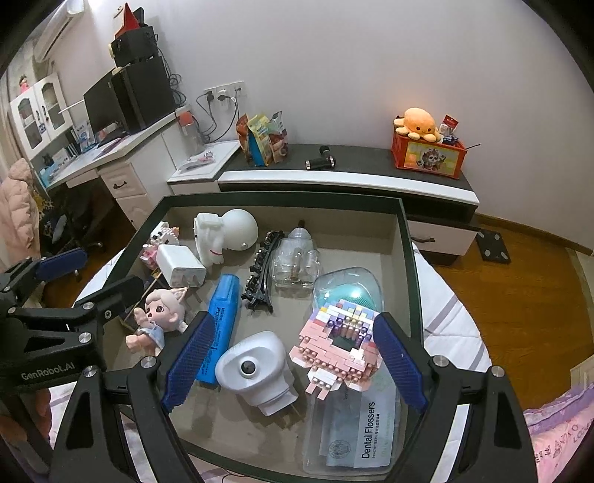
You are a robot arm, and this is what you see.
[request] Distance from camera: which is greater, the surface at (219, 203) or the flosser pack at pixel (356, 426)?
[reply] surface at (219, 203)
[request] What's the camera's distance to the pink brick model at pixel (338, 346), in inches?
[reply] 4.9
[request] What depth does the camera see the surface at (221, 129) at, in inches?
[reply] 43.8
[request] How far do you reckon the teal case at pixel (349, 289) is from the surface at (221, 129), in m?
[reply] 1.272
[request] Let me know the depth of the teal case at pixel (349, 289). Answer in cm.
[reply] 17.3
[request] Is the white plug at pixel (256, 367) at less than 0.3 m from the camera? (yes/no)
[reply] Yes.
